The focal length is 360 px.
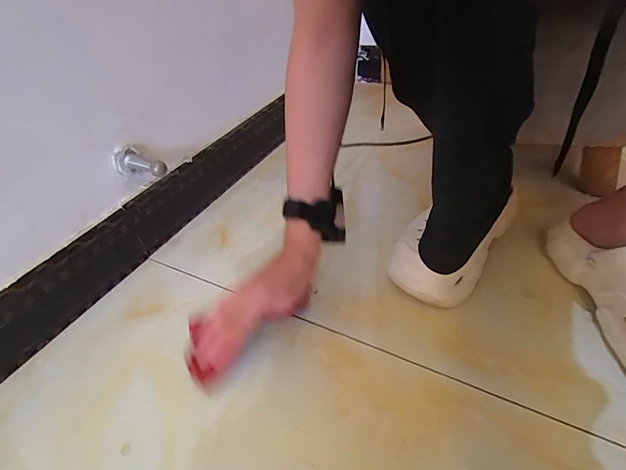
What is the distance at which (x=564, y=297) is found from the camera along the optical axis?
434 mm

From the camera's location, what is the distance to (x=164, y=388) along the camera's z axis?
395mm

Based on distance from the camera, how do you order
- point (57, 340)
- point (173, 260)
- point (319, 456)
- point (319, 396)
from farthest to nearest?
point (173, 260)
point (57, 340)
point (319, 396)
point (319, 456)

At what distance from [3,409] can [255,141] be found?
1.746ft

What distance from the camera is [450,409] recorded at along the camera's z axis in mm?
350

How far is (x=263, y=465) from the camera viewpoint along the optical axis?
0.33m

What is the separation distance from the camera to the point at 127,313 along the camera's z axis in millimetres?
486

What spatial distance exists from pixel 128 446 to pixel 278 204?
391mm

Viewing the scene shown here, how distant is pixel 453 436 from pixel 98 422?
349mm

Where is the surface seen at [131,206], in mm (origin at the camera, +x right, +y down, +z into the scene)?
(-251, -39, 502)

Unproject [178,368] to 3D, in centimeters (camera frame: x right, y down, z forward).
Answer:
(-15.2, 15.0, 41.0)

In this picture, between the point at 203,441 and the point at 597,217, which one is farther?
the point at 597,217

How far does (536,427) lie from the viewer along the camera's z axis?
334mm

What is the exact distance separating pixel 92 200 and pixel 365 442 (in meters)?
0.42

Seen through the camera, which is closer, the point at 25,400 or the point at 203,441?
the point at 203,441

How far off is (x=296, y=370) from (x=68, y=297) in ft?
1.00

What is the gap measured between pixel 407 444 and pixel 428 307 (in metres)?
0.16

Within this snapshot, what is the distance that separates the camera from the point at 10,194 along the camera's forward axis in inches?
14.50

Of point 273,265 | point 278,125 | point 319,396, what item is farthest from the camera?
point 278,125

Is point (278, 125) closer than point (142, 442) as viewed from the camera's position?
No

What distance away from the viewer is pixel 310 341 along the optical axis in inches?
16.52

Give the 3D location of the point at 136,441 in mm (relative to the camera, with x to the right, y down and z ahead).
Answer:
(-173, 202, 357)

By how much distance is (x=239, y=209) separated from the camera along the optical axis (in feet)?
2.08
